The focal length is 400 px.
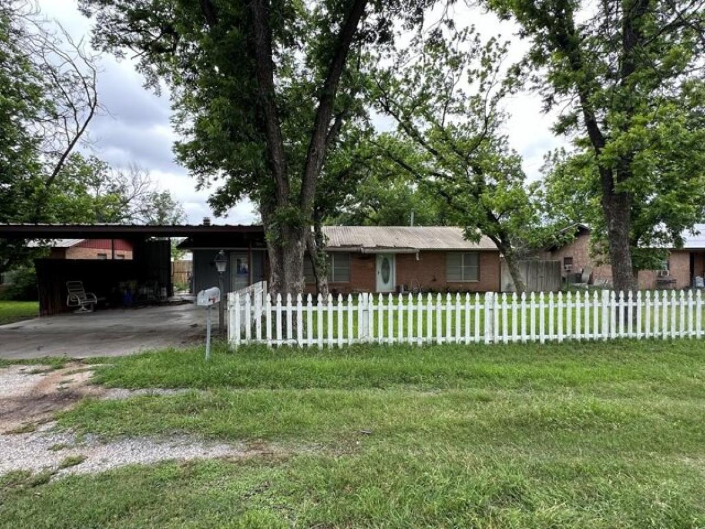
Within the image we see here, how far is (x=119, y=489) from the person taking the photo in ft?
8.91

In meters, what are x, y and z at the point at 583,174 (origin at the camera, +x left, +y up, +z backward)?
(-6.22, 2.43, -10.88)

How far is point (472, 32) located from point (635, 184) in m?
7.46

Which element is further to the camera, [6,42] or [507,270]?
[507,270]

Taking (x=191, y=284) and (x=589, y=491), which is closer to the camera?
(x=589, y=491)

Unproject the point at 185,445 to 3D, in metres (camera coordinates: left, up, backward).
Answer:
(1.42, -1.55, -3.44)

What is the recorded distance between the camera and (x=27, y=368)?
6.26 m

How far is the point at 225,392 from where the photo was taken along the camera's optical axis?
473cm

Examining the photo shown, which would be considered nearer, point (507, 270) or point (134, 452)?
point (134, 452)

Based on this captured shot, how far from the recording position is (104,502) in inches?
101

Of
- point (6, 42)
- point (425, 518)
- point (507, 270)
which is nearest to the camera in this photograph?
point (425, 518)

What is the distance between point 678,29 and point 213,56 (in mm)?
9065

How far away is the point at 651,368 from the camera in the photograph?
566 centimetres

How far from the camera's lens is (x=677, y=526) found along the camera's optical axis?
89.5 inches

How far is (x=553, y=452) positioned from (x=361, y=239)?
15.3 metres

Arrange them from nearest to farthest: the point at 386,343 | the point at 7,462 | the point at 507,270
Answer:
the point at 7,462, the point at 386,343, the point at 507,270

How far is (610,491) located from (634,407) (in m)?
1.93

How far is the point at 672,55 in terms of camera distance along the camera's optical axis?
24.9ft

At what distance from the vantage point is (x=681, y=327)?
292 inches

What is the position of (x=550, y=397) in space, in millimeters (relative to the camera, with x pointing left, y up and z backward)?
(-2212, -1478, -4500)

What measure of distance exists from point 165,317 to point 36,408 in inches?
315

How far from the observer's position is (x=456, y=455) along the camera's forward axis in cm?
313

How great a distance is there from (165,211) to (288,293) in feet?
137
